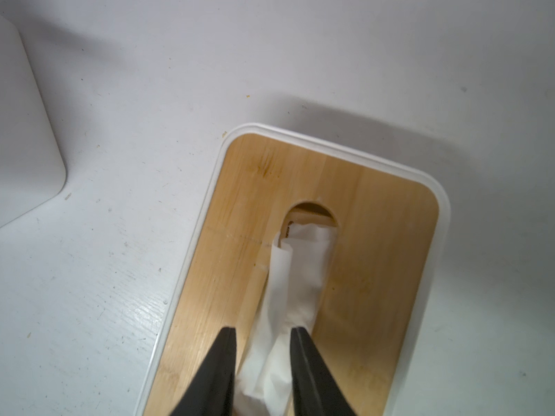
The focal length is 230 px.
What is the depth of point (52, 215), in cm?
20.7
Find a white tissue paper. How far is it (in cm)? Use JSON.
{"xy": [272, 393], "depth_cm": 12.2}
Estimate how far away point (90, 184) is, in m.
0.204
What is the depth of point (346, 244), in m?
0.120
